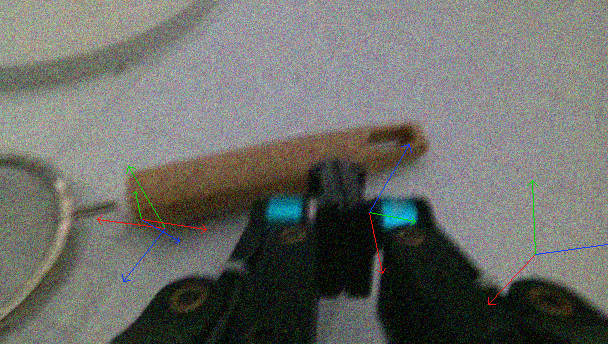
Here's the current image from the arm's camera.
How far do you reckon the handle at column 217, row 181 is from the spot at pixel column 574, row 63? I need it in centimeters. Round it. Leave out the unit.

22

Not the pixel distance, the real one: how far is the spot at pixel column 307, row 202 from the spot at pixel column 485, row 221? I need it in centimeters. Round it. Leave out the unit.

9

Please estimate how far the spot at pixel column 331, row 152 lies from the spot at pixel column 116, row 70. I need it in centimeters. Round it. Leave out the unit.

12

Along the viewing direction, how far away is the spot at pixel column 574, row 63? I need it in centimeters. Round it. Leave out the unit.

19

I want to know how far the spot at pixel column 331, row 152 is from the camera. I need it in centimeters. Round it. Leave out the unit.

12

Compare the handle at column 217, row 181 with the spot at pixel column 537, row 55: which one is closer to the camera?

handle at column 217, row 181

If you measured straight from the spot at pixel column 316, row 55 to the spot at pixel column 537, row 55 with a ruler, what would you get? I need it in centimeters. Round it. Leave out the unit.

14

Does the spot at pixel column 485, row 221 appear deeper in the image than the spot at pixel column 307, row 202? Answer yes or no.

yes

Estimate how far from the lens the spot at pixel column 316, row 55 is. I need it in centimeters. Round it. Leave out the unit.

17

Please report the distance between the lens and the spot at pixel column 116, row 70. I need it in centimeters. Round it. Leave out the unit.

15

